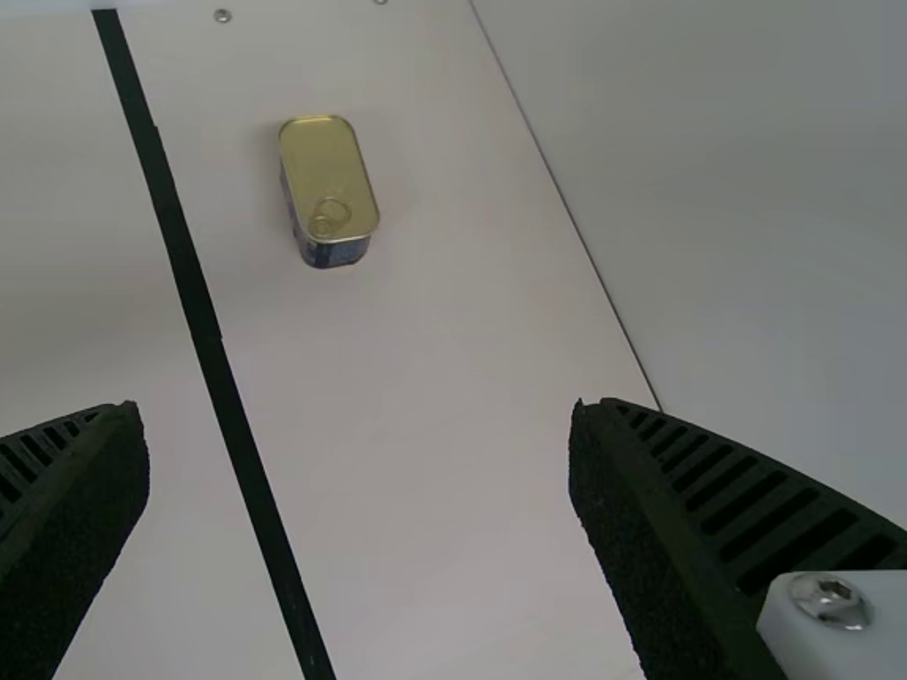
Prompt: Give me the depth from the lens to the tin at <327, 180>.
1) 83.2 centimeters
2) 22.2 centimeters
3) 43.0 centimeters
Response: 3

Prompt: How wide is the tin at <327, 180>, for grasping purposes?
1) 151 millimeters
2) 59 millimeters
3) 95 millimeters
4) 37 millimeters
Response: 2

